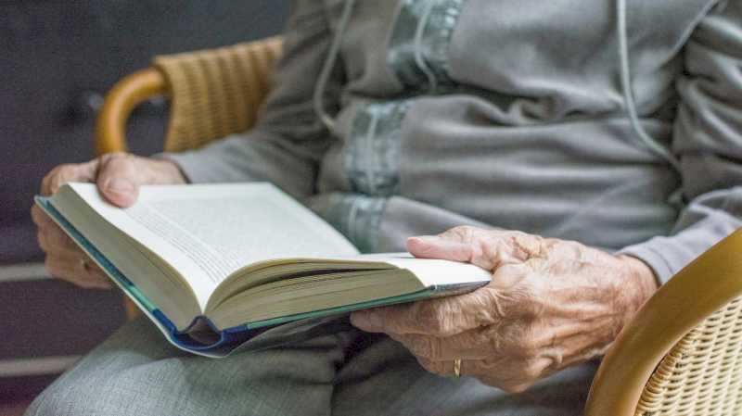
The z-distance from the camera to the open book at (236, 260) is 28.0 in.
